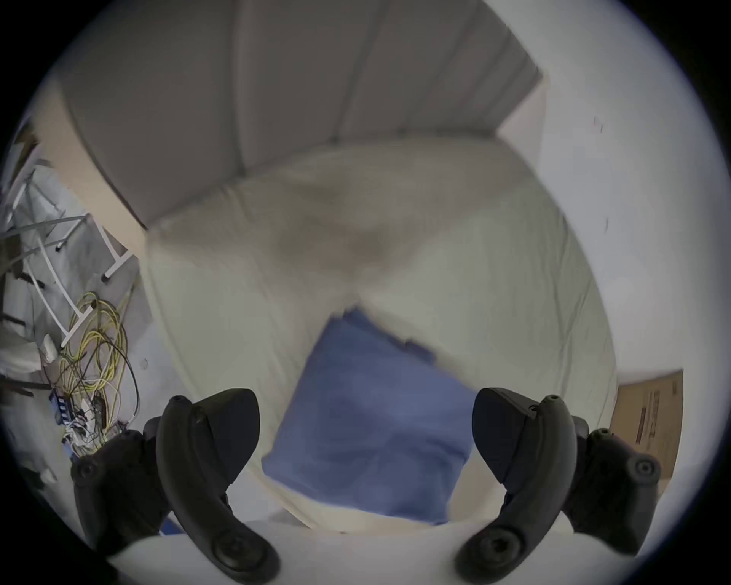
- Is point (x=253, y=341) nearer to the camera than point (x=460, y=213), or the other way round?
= point (x=253, y=341)
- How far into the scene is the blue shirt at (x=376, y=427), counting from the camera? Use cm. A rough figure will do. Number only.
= 21
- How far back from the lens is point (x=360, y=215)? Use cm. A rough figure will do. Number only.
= 28
